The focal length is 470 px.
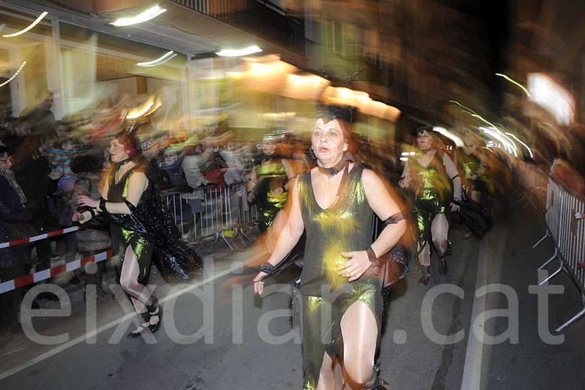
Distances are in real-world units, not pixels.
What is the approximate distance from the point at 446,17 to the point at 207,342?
157ft

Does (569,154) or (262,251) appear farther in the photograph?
(569,154)

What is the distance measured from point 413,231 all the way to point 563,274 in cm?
271

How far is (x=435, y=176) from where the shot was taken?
21.8 ft

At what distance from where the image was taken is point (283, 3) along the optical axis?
65.0ft

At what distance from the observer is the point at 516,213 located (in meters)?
14.5

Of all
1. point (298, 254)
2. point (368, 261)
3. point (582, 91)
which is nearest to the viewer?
point (368, 261)

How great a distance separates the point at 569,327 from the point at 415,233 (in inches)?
88.6

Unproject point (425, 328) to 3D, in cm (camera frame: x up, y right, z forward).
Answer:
(-143, 143, 508)

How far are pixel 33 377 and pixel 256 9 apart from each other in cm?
1521

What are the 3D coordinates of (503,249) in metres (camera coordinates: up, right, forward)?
(-1.03, 4.01, 9.03)

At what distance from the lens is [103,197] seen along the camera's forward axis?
4.73 m

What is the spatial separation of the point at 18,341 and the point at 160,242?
70.9 inches

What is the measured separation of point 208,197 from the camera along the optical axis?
29.7 ft

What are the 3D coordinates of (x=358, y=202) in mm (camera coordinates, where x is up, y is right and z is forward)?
(-45, 401, 2889)

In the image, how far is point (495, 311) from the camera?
18.3 feet

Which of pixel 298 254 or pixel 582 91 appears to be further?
pixel 582 91

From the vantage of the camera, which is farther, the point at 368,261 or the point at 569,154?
the point at 569,154

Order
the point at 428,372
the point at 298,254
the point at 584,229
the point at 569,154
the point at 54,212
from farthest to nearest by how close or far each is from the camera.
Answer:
the point at 569,154, the point at 54,212, the point at 584,229, the point at 428,372, the point at 298,254

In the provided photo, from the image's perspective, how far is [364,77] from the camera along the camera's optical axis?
27756 millimetres

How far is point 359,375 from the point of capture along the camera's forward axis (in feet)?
9.10

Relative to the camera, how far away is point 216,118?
16.1m

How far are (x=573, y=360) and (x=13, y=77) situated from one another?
10735 millimetres
